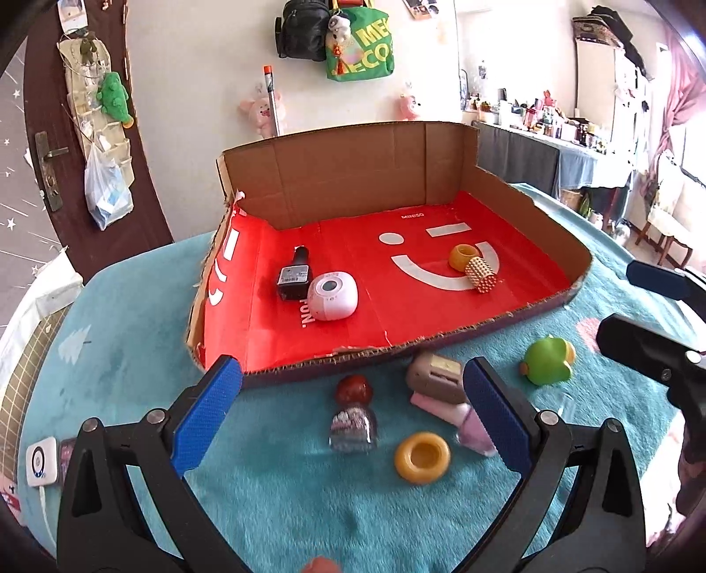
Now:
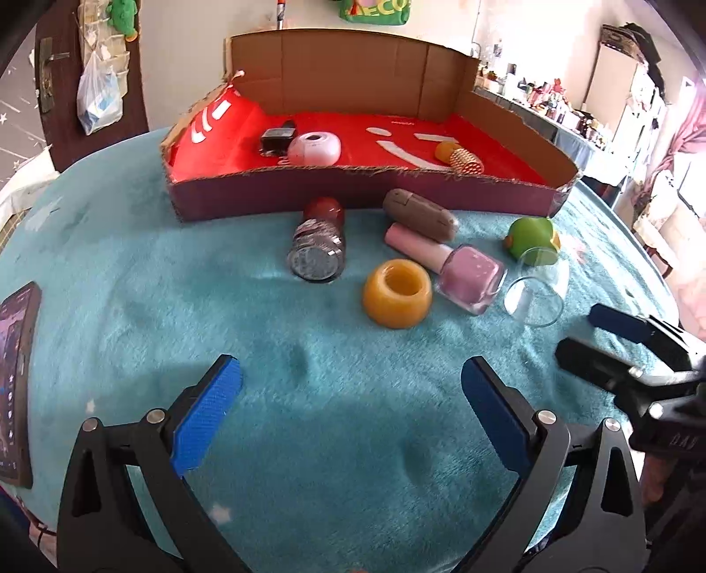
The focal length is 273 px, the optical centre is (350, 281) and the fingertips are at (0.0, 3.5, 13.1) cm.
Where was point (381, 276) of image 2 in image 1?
[407, 455]
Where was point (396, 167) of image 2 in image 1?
[414, 342]
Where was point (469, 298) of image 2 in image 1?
[483, 449]
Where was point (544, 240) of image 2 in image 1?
[557, 365]
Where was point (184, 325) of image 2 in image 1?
[254, 496]
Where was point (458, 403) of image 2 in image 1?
[470, 529]
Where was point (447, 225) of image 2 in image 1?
[462, 396]
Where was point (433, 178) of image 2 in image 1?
[450, 337]
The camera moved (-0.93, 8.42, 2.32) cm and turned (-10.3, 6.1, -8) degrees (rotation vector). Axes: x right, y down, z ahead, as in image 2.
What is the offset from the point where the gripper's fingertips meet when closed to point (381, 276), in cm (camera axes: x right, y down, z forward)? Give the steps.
In image 1: (407, 455)
Lens distortion: too large to triangulate
Depth ≈ 13.5 cm
Right of the camera = (x - centre x) · depth / focal length = (381 - 350) · 13.5 / 273 = 1.5 cm
Down from the camera = (y - centre y) · depth / focal length = (276 - 281) · 13.5 / 273 = -0.2 cm
Offset = (right, down, depth) - fingertips = (1.5, -0.2, 13.5) - (0.0, 3.5, 13.1) = (1.5, -3.7, 0.4) cm
Between the fingers? no
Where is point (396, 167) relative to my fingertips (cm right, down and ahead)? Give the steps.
In image 1: (414, 342)
Lens distortion: too large to triangulate
Depth ≈ 16.0 cm
Right of the camera ≈ 2.9 cm
Down from the camera ≈ -7.2 cm
Offset = (right, down, depth) - fingertips = (2.9, -7.2, 16.0) - (0.0, 3.5, 13.1) = (2.9, -10.7, 2.9) cm
Between the fingers? no
